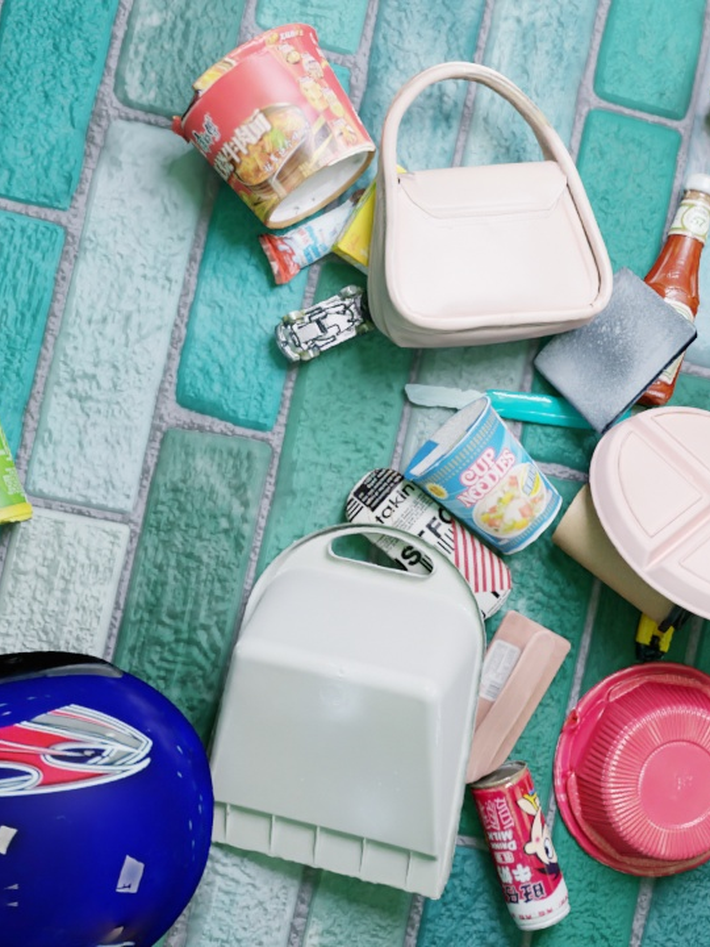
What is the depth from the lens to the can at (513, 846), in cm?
103.6
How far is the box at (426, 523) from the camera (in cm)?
102.8
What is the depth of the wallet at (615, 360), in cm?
103.5
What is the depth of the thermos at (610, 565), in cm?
103.6
